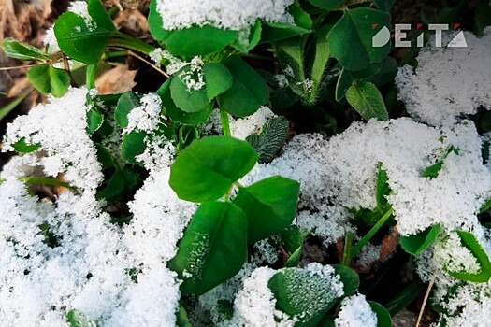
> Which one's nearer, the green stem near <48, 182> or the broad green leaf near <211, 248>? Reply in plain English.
The closer one is the broad green leaf.
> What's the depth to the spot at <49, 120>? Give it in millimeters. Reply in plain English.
Roughly 232 mm.
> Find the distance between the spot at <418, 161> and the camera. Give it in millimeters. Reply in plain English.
I'd estimate 221 mm.
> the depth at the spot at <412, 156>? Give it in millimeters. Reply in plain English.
The depth is 222 mm.
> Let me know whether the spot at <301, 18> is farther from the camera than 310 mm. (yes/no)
no
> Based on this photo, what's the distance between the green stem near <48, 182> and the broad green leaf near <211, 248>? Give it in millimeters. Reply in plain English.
60 mm or so.
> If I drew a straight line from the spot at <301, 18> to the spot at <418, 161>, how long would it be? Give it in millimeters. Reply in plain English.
Just about 45 mm.
